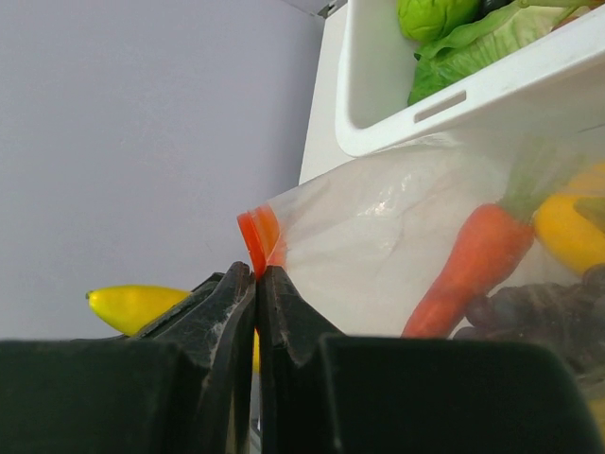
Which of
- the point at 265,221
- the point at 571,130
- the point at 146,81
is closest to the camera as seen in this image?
the point at 265,221

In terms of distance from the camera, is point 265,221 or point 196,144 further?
point 196,144

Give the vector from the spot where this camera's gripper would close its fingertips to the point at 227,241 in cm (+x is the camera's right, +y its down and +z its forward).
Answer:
(-10.9, 0.7, 52.1)

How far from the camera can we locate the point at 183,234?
2.074 feet

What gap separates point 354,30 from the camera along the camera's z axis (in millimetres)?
355

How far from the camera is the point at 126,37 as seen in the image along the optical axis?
0.576m

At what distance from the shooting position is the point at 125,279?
23.21 inches

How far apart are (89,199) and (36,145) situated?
0.099 m

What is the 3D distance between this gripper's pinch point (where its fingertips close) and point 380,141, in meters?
0.177

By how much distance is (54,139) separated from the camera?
532 mm

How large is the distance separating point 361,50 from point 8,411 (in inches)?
14.69

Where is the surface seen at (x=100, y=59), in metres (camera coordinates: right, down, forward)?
(-0.291, -0.242, 0.559)

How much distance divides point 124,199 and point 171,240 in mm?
95

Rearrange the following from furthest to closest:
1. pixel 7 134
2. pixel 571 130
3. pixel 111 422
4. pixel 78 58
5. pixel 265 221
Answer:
pixel 78 58 > pixel 7 134 > pixel 571 130 > pixel 265 221 > pixel 111 422

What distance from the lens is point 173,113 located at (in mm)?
618

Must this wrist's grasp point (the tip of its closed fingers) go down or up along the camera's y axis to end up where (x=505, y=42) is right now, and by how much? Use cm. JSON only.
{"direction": "up", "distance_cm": 14.1}

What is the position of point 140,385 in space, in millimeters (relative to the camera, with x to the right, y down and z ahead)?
(-14, 13, 33)

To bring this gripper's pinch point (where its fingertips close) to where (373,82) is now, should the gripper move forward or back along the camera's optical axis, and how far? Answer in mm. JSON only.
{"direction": "forward", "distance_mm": 206}

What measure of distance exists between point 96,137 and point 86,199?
90 millimetres

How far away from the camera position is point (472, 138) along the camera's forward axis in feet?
0.882

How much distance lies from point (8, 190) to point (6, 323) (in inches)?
7.11

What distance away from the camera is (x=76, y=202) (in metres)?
0.551

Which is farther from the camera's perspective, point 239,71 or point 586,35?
point 239,71

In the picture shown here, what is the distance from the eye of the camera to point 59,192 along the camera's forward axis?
0.539 metres

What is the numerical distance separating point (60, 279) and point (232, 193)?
0.947ft

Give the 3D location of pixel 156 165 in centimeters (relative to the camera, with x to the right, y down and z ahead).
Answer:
(-22.4, -9.4, 60.7)

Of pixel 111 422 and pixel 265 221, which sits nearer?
pixel 111 422
